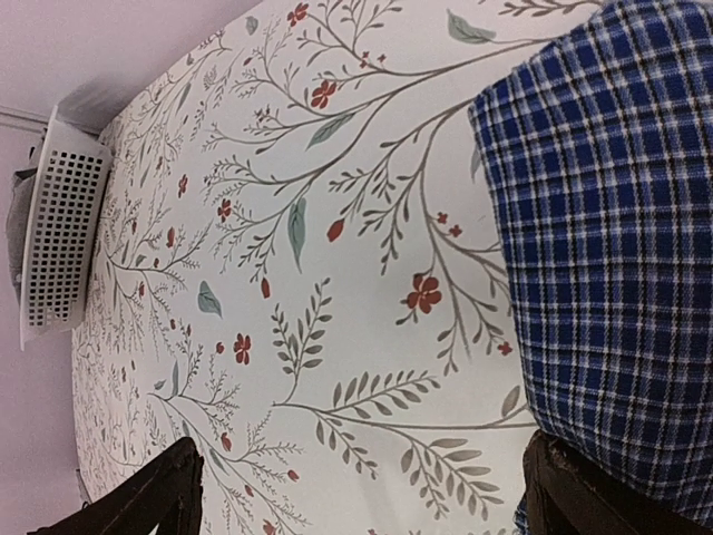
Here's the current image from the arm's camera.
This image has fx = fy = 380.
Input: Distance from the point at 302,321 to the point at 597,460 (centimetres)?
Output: 12.3 centimetres
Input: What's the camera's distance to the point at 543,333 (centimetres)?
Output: 8.3 centimetres
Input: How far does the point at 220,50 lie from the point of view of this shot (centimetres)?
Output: 25.3 centimetres
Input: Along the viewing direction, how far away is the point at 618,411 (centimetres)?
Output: 6.1 centimetres
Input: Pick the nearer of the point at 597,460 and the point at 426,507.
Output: the point at 597,460
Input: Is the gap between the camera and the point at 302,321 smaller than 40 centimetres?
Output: yep
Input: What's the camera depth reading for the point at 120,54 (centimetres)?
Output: 32.3 centimetres
